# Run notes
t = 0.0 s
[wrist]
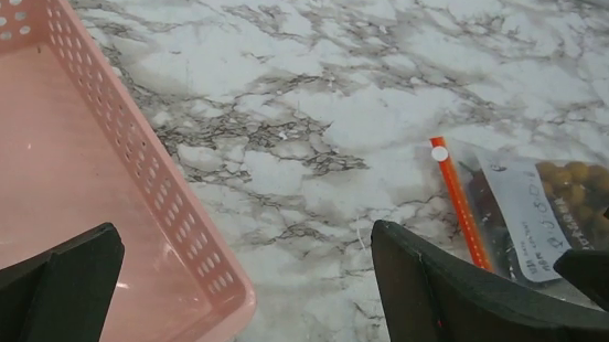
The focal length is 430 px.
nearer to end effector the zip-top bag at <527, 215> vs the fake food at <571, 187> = the zip-top bag
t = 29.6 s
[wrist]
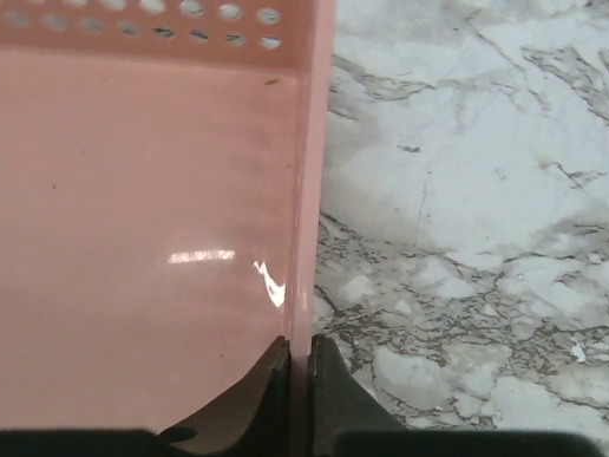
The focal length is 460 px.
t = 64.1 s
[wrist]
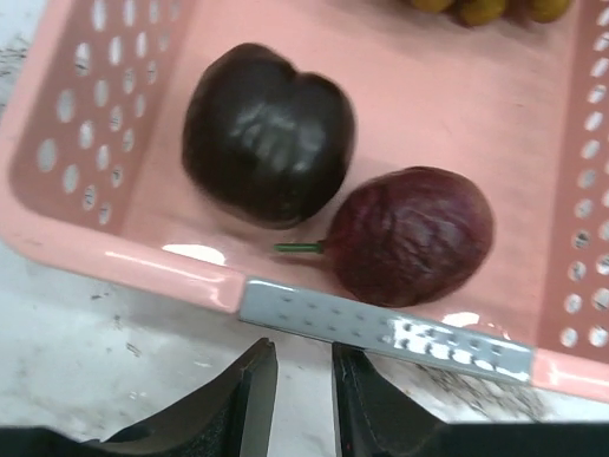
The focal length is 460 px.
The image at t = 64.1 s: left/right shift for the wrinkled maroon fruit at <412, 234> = right: 3.6 centimeters
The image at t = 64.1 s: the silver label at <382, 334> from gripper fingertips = 4.3 centimeters
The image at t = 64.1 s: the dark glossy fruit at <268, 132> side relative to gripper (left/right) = left
